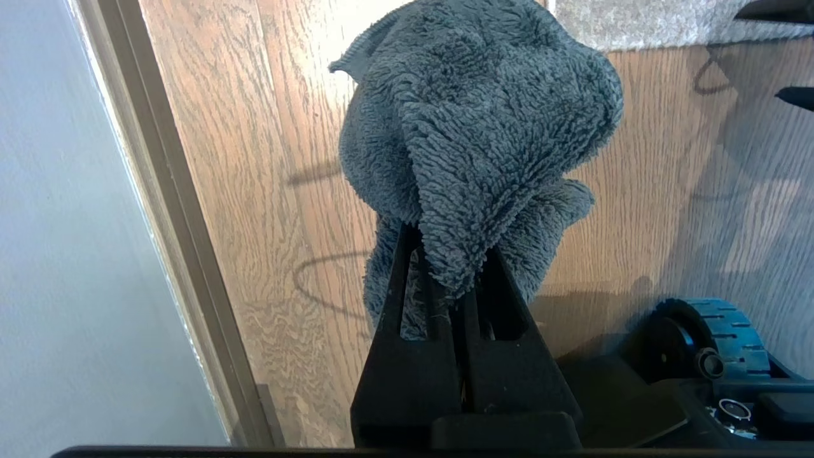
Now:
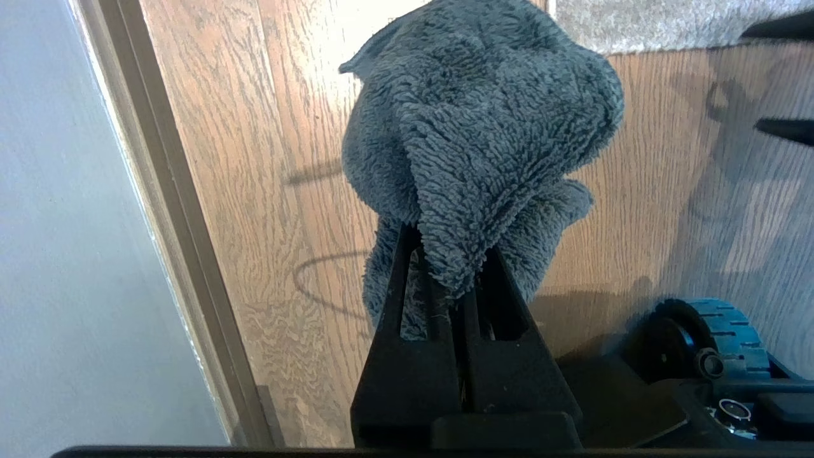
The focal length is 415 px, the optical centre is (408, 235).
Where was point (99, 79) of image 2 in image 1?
[97, 77]
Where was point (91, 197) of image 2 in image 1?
[90, 195]
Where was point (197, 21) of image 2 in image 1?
[196, 19]
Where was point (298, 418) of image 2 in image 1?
[298, 417]
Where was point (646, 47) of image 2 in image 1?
[646, 44]
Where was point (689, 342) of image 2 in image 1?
[689, 342]
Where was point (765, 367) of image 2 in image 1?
[766, 370]
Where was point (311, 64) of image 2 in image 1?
[311, 61]
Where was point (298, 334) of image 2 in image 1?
[298, 333]
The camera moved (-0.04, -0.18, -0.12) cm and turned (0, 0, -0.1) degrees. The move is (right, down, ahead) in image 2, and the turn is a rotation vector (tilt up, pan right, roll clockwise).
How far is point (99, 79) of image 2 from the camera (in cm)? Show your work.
Match in image 1: (97, 77)
Lens distortion: small
With the camera's turn undone = (97, 77) rotated by (0, 0, 0.1) degrees = (97, 76)
Shift in y = 76 - 79 = -3 px, too small to triangulate
Depth by eye ≈ 36.9 cm
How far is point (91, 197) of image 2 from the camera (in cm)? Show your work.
Match in image 1: (90, 195)
Lens distortion: small
With the camera's turn undone = (90, 195) rotated by (0, 0, 0.1) degrees = (90, 194)
Shift in y = 194 - 197 = -3 px, too small to triangulate
Depth by eye ≈ 36.2 cm
